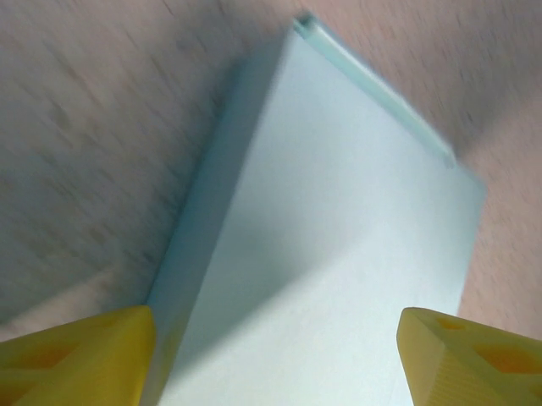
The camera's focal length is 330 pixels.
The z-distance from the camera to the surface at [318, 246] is 113 mm.
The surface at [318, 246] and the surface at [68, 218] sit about 83 mm from each other.
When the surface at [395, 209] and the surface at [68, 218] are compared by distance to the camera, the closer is the surface at [68, 218].
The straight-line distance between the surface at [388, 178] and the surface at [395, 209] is 14 mm.
